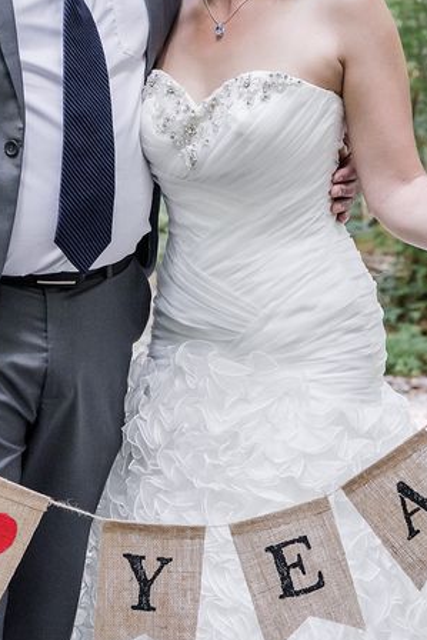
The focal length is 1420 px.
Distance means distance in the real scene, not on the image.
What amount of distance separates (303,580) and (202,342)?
52 cm

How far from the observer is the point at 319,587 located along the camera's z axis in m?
2.28

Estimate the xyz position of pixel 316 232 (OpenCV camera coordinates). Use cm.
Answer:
(19, -16, 261)

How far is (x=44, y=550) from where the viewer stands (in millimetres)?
2555

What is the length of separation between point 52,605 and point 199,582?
0.40m

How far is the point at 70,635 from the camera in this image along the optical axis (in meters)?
2.62

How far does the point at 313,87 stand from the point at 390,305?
5.52m

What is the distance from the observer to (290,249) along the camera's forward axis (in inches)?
102

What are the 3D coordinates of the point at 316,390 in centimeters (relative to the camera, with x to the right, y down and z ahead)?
(18, 12, 254)

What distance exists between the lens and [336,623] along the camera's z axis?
238 cm

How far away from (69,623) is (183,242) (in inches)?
28.4

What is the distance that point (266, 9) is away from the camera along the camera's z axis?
102 inches

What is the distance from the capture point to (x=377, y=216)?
2.61m

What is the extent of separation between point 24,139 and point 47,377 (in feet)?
1.34

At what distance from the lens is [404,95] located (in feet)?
8.36

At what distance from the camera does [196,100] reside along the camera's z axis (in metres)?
2.52

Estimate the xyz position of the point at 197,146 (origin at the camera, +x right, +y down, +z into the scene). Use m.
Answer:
(-0.03, -0.30, 2.47)

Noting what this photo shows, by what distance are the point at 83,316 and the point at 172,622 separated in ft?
1.74
